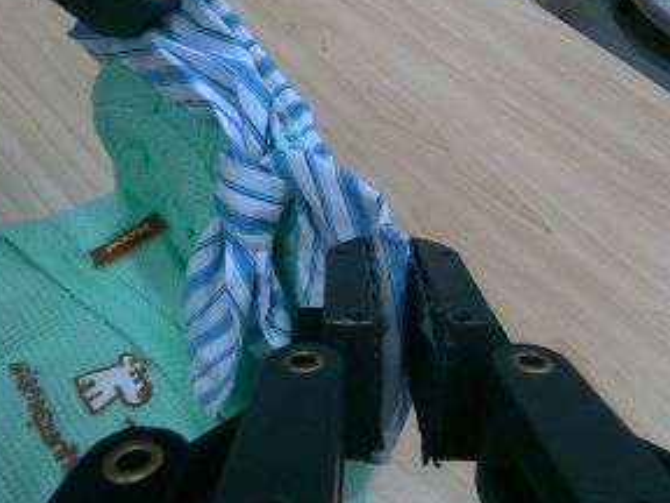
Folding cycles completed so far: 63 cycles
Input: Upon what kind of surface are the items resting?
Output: A light wood-grain surface
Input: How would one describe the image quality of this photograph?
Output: The image is somewhat soft and low in resolution, although the main items remain clearly discernible.
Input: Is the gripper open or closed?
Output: The gripper is nearly closed, with fabric held between its jaws.
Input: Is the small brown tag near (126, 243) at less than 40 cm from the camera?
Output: yes
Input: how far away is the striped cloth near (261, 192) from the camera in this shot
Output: 10.1 cm
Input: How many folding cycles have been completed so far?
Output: 63 cycles
